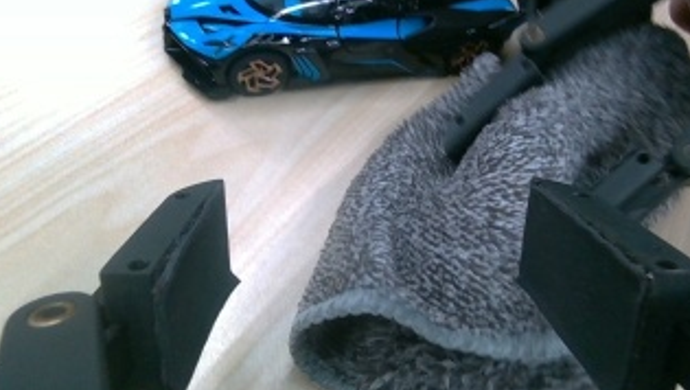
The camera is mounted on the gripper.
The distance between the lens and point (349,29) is 7.0 inches.
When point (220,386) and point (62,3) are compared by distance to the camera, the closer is point (220,386).
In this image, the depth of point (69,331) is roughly 2.4 inches.
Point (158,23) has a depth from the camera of 7.8 inches.
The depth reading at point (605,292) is 2.8 inches.
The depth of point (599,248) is 2.9 inches.
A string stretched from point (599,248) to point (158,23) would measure 7.4 inches.
